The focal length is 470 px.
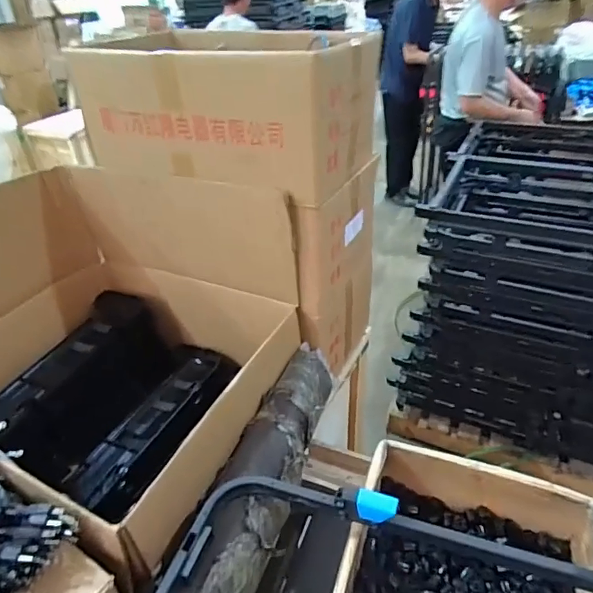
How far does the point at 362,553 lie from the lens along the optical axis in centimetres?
78.0

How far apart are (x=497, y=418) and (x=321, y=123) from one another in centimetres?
147.8

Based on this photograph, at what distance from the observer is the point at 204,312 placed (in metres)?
1.160

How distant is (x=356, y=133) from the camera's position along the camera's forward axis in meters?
0.950

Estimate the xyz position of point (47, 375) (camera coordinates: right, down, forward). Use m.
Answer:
(-0.542, 0.172, 1.015)

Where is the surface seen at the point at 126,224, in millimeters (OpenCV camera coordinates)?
(-402, -171, 1104)

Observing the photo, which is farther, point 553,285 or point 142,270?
point 553,285

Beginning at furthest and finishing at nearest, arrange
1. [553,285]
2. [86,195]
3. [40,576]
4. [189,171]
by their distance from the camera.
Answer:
1. [553,285]
2. [86,195]
3. [189,171]
4. [40,576]

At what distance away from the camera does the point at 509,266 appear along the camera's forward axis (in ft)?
4.435

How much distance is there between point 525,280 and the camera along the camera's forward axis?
4.439ft

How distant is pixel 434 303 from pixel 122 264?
3.148ft

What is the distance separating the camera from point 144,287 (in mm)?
1198

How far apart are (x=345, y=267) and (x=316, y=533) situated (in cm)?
56.4

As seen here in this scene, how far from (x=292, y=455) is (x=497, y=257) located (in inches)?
35.21

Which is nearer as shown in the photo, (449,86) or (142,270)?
(142,270)

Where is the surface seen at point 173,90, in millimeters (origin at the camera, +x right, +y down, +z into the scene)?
(-213, -358, 809)

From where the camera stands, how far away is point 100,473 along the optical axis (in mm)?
921

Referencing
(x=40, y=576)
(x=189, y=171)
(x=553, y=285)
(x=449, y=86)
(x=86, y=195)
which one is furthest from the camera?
(x=449, y=86)

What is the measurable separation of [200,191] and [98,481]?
606 mm

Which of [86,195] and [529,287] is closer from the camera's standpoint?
[86,195]

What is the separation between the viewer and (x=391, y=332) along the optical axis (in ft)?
8.241

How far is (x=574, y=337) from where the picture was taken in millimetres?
1380

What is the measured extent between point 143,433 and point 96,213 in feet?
1.731
